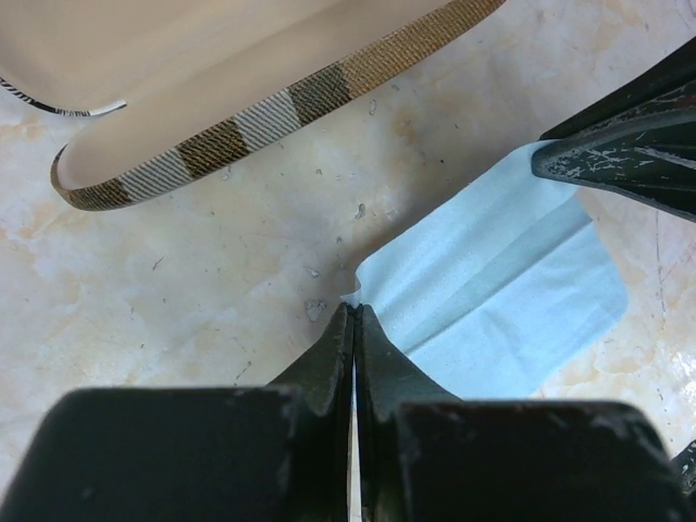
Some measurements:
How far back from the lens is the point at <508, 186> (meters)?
0.172 m

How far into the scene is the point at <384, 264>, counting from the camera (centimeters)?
16.8 cm

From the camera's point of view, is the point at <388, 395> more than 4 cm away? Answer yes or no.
yes

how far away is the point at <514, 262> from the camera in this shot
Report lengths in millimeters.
187 mm

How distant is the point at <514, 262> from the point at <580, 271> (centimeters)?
3.4 cm

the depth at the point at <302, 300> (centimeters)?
16.8 cm

